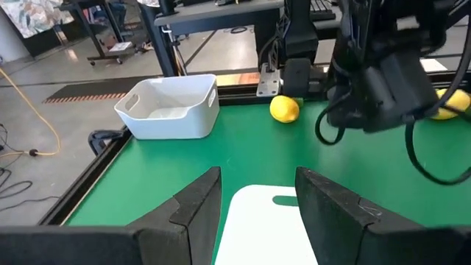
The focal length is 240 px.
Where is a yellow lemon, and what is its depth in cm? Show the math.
Position in the image: (283, 105)
Edges: (269, 109), (299, 109)
Apparent size = 299 - 269 = 30 px
Real size ≈ 5.7 cm
Distance = focal length × real size / apparent size = 240 × 5.7 / 30 = 45.6 cm
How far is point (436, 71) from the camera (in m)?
0.528
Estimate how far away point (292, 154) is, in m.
0.411
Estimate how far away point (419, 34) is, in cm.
20.8
